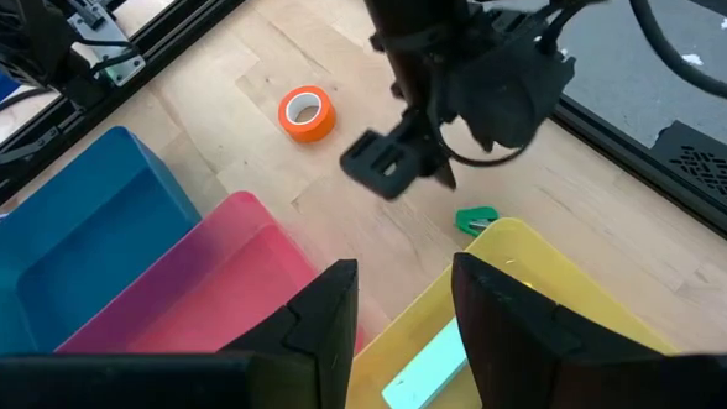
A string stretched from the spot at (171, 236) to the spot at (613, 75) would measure 1.37 m.
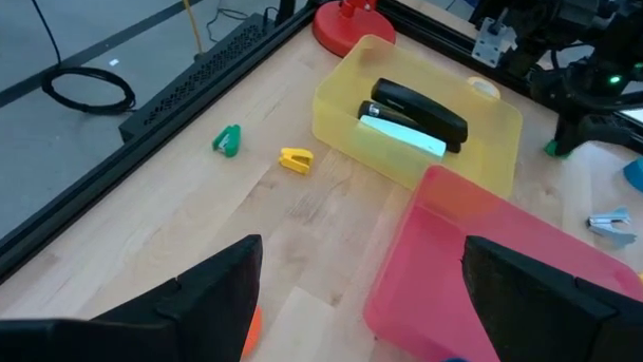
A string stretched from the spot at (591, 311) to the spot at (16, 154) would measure 1.63 m.
